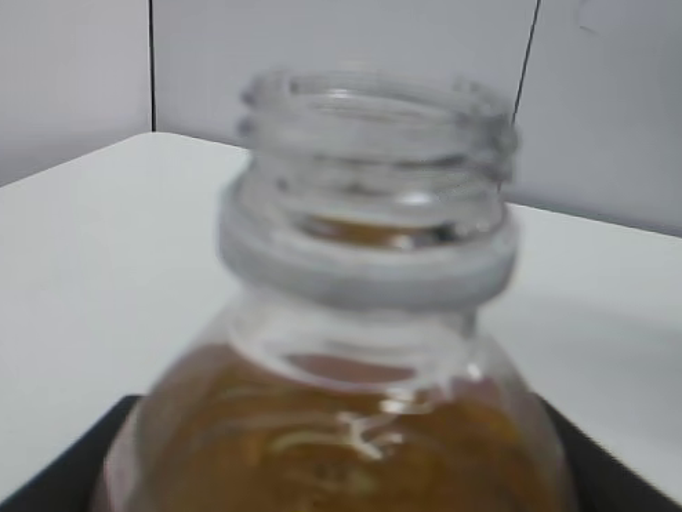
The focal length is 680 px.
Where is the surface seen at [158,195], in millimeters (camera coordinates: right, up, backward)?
(-125, 42, -459)

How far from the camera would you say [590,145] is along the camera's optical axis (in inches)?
19.71

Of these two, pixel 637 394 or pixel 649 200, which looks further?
pixel 649 200

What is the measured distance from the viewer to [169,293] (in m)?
0.35

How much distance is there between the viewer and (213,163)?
531mm

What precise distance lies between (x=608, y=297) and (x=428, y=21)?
23.5 centimetres

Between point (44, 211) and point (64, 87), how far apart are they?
14.8cm

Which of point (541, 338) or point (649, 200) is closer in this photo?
point (541, 338)

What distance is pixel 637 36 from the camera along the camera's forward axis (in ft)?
1.52

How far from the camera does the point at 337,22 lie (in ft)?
1.67

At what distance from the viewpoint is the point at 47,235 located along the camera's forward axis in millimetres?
384

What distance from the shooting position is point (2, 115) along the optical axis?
46.9 centimetres

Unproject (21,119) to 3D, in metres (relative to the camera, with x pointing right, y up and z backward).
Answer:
(-0.231, 0.099, -0.485)

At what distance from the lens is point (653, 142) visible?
0.48 meters

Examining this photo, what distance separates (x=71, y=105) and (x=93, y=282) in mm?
234

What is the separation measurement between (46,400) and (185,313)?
8.3 centimetres

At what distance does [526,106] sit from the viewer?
50.5cm

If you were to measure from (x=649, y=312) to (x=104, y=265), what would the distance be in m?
0.30

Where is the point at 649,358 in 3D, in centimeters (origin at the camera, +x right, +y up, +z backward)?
(15.2, -5.0, -34.2)

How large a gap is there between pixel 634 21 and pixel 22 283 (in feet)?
1.35
